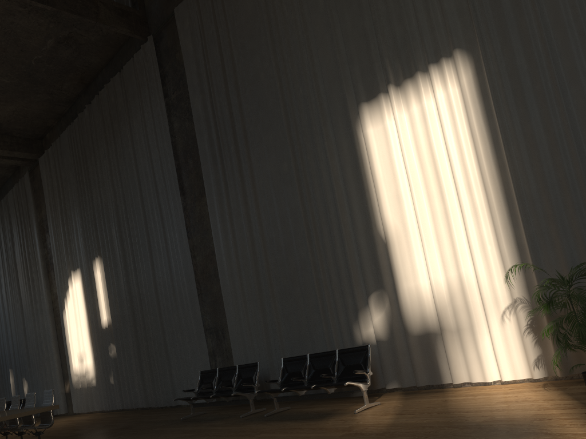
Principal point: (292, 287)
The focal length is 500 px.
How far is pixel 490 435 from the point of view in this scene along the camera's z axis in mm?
4216

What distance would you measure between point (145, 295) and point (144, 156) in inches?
135

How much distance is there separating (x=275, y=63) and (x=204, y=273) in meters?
4.60

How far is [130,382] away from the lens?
13.3 m

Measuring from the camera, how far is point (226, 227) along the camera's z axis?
10.3 meters

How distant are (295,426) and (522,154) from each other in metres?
4.41

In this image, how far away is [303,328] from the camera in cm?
888

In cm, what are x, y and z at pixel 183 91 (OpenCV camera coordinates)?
(-244, -439, 1127)

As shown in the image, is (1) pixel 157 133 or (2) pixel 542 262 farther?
(1) pixel 157 133

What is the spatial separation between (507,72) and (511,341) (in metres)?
3.37

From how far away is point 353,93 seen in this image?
7.92 m

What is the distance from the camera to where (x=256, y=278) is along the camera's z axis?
31.6 ft

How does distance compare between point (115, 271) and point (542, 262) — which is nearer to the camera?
point (542, 262)

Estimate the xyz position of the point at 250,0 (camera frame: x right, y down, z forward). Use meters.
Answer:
(-0.78, -5.34, 9.35)

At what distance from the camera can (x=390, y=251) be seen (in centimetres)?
748

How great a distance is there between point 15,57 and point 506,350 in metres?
13.3

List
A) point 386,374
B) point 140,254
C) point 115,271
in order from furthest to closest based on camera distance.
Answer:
1. point 115,271
2. point 140,254
3. point 386,374

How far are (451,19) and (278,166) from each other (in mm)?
3647

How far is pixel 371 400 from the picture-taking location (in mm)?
7364

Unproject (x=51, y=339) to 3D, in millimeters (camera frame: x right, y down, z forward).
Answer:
(-8221, 1788, 17141)

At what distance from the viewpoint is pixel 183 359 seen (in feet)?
38.0

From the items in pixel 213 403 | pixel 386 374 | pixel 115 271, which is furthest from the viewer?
pixel 115 271
